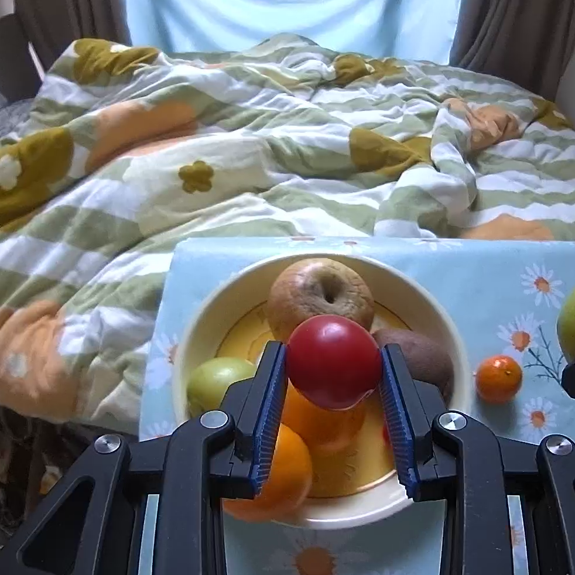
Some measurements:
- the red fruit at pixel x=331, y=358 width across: 1.3 inches
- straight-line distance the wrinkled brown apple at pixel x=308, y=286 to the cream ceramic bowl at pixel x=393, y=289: 3.3 inches
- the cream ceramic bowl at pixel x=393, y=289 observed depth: 11.0 inches
